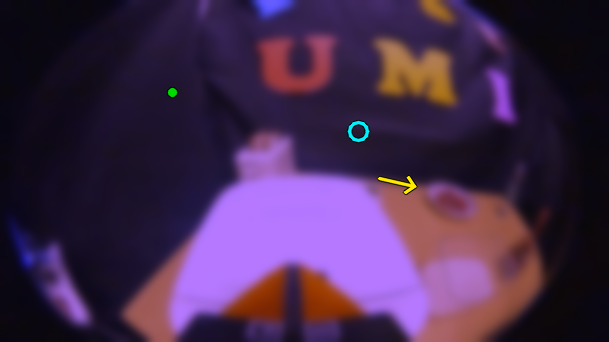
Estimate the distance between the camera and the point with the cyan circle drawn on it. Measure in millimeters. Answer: 707 millimetres
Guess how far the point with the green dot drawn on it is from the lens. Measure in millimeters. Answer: 546 millimetres
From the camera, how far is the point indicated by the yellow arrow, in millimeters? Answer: 624 millimetres
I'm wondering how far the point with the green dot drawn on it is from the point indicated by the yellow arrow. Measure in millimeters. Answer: 1004 millimetres
